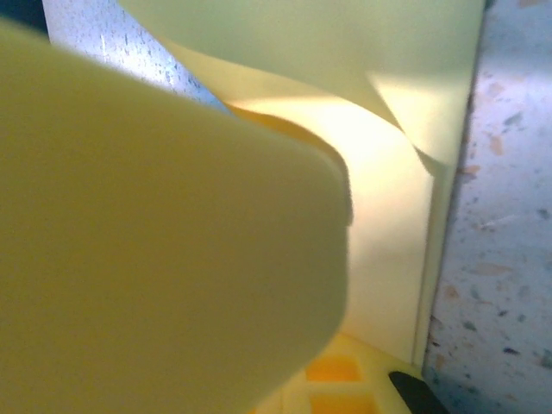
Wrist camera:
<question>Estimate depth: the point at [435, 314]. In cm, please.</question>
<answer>6 centimetres.</answer>
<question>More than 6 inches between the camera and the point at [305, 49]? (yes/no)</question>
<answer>No.</answer>
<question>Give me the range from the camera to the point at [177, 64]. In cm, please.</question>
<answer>13 centimetres.</answer>
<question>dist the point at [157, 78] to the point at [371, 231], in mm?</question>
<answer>130 millimetres.</answer>
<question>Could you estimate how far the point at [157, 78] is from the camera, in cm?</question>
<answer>15 centimetres.</answer>
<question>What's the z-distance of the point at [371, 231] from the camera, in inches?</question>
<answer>3 inches.</answer>
